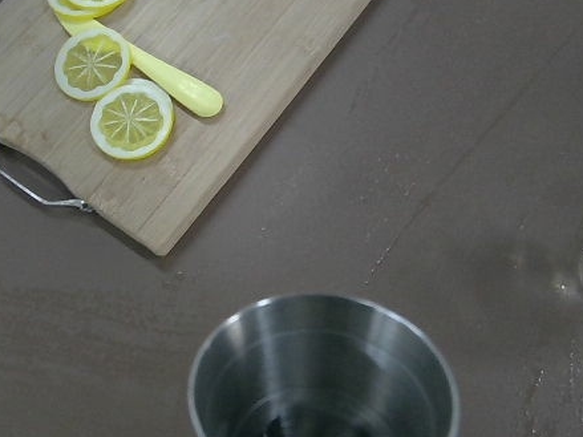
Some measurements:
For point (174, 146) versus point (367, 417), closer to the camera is point (367, 417).
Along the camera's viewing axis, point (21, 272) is 41.6 centimeters out.
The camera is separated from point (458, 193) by 42.0 centimeters.
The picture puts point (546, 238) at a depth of 40.5 centimeters.
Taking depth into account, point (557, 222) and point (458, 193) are 6.4 centimeters apart.
